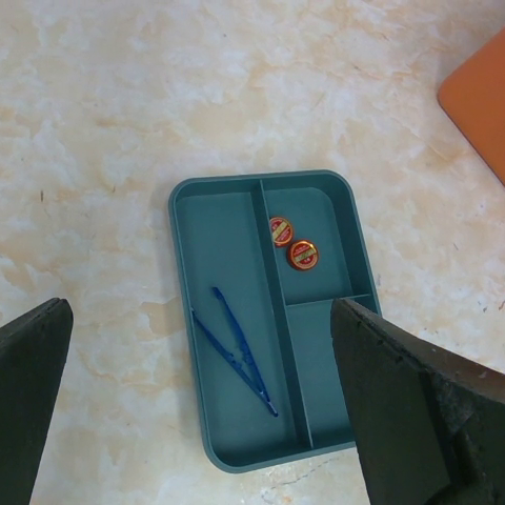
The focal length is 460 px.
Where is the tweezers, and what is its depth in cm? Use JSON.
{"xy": [255, 383], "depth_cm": 34.8}
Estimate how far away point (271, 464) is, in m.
0.320
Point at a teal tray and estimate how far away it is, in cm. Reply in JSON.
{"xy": [223, 207], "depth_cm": 38.1}
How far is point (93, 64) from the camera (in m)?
0.390
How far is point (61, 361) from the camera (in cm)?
13.9
